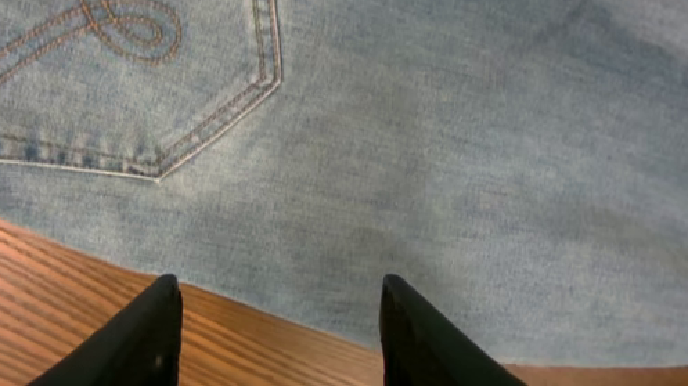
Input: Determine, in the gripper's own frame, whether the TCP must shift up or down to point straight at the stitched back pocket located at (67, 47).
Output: In the tool frame, the vertical direction toward the stitched back pocket located at (67, 47) is up.
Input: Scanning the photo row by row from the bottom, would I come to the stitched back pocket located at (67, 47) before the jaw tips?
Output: No.
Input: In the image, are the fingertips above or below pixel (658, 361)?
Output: In the image, the fingertips are above pixel (658, 361).
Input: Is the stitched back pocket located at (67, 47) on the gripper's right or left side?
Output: Compared with the jaws, the stitched back pocket located at (67, 47) is off to the left.
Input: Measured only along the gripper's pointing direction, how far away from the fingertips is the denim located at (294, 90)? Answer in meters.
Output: The denim located at (294, 90) lies ahead of the gripper tips, along the gripper axis, by 0.123 m.
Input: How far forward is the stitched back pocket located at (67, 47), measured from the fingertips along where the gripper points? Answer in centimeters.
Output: The along-axis distance from the fingertips to the stitched back pocket located at (67, 47) works out to 11.1 cm.
